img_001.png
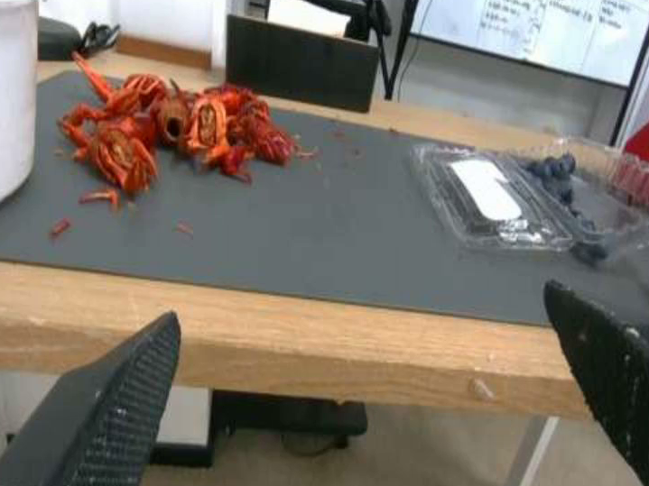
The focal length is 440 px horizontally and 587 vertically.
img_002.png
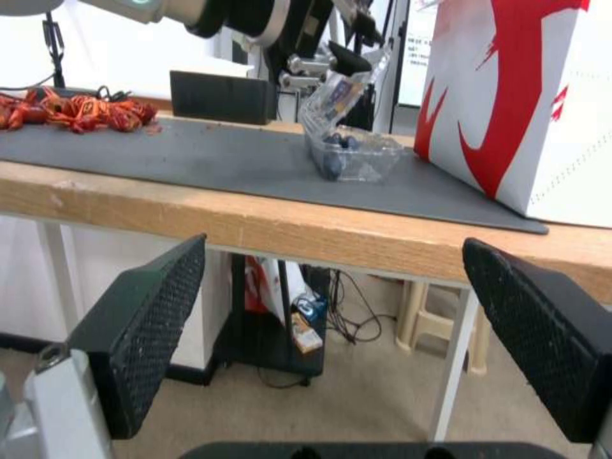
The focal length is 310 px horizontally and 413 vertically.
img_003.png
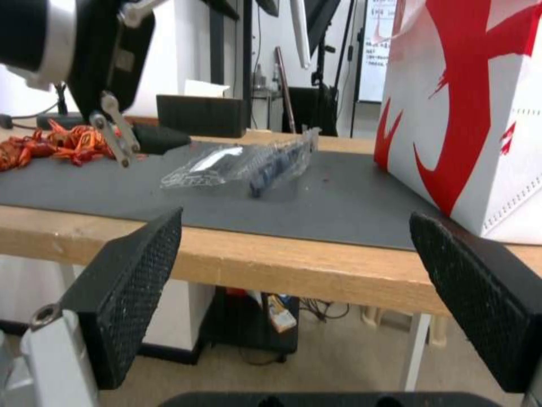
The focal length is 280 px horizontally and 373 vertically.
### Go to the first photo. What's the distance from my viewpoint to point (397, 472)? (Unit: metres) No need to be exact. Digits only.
1.19

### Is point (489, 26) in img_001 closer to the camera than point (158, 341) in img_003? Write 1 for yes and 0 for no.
0

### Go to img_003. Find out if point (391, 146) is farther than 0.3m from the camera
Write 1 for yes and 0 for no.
1

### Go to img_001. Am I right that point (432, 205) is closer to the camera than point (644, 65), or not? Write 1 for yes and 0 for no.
1

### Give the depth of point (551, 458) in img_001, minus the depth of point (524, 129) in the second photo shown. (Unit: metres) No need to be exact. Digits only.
1.07

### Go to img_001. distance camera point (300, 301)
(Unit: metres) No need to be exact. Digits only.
0.25

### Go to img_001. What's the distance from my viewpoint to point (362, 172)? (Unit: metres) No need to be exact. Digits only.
0.45

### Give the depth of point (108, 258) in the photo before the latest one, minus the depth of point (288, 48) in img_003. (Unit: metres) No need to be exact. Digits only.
-1.64

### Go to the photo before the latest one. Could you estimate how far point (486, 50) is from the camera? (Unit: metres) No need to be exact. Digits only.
0.33

